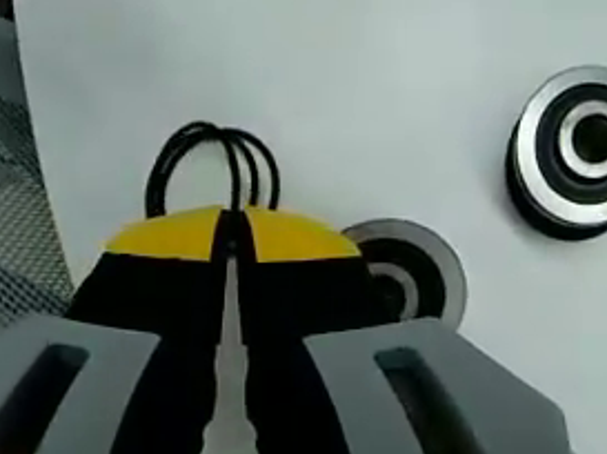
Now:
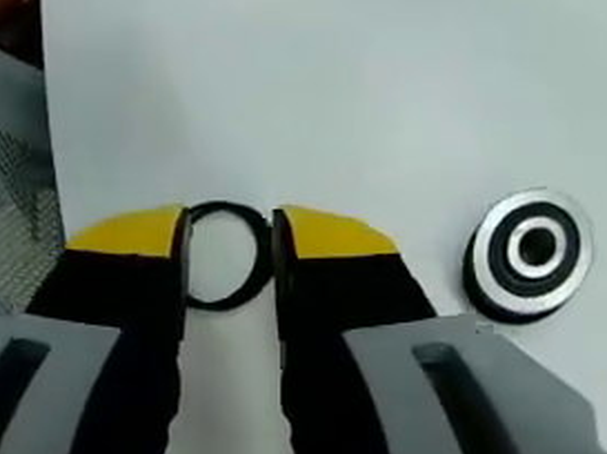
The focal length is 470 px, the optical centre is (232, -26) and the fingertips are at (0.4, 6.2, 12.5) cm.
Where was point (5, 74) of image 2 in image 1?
out of view
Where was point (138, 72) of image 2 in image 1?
[114, 1]
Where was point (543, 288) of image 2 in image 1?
[606, 190]
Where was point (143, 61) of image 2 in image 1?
out of view
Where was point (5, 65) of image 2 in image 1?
out of view
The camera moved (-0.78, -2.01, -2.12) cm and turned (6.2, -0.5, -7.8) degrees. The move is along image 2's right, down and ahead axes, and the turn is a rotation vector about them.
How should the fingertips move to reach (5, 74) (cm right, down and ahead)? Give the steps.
In image 1: out of view, so can't triangulate
Depth by eye ≈ 25.8 cm
Right of the camera ≈ -13.8 cm
Down from the camera ≈ 6.1 cm
Offset = (right, down, depth) - fingertips = (-13.8, 6.1, 25.8) - (0.4, 6.2, 12.5) = (-14.2, -0.1, 13.3) cm
Between the fingers? no
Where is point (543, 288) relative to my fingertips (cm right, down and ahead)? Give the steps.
In image 1: (606, 190)
Lens distortion: too large to triangulate
Depth by eye ≈ 9.2 cm
Right of the camera ≈ 9.1 cm
Down from the camera ≈ 9.1 cm
Offset = (right, down, depth) - fingertips = (9.1, 9.1, 9.2) - (0.4, 6.2, 12.5) = (8.7, 2.9, -3.3) cm
Between the fingers? no
